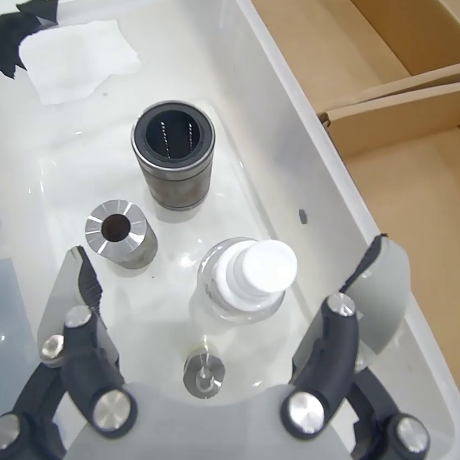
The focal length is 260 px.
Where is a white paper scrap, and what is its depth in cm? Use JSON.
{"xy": [72, 70], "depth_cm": 17.9}
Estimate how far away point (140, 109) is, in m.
0.242
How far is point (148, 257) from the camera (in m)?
0.196
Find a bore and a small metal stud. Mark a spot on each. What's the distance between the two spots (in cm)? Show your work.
Bore: at (118, 231), depth ≈ 17.1 cm
Small metal stud: at (204, 373), depth ≈ 14.9 cm
Gap in the image plane ≈ 10.0 cm
Depth gap = 17.1 - 14.9 = 2.2 cm
Distance = √(gap in the image plane² + depth gap²) = √(10.0² + 2.2²) = 10.2 cm
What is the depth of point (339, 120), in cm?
17.3
